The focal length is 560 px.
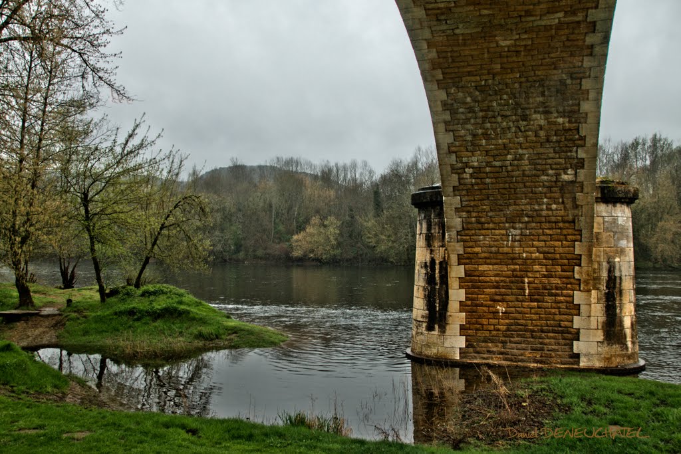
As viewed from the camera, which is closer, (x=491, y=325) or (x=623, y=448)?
(x=623, y=448)

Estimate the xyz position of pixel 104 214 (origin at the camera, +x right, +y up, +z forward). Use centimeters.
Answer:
(-614, 33, 1457)

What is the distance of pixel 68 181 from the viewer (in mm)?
14516

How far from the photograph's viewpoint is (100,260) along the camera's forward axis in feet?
58.2

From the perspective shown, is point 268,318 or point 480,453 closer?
point 480,453

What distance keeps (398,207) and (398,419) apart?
4186 cm

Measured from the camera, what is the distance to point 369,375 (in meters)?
10.6

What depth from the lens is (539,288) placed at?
9.13m

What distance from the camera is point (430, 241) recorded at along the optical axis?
392 inches

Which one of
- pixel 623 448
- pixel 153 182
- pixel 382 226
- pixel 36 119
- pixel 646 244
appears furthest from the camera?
pixel 382 226

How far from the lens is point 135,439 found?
5668 mm

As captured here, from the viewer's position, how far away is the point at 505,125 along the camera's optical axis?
8359 mm

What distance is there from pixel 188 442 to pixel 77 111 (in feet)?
23.1

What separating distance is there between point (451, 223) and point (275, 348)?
5.88 meters

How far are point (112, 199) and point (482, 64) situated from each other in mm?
10857

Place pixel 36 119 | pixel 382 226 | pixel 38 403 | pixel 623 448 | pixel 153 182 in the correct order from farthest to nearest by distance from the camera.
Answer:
1. pixel 382 226
2. pixel 153 182
3. pixel 36 119
4. pixel 38 403
5. pixel 623 448

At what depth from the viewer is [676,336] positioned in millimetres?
13820

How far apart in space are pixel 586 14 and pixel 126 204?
12.3 metres

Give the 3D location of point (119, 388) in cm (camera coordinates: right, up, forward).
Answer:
(-379, -277, 959)

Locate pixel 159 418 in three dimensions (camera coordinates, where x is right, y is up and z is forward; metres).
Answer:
(-2.12, -2.25, 6.59)

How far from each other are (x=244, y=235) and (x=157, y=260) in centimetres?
4000

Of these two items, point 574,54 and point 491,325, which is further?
point 491,325

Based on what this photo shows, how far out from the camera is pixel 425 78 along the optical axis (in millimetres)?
7891
